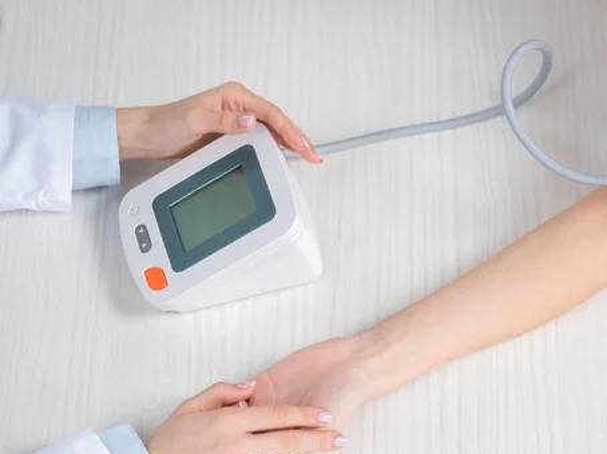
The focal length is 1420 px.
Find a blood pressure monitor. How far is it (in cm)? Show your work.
Position in the image: (221, 226)
Endpoints: (127, 258), (301, 199)
Span in the image = sqrt((301 - 127)^2 + (258 - 199)^2) = 184 px
Actual span: about 13.2 cm
Distance = focal length * actual span / span in the image = 1420 * 13.2 / 184 = 101.9 cm
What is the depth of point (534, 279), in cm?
102.7
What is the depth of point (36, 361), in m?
1.030
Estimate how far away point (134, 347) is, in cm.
103.0
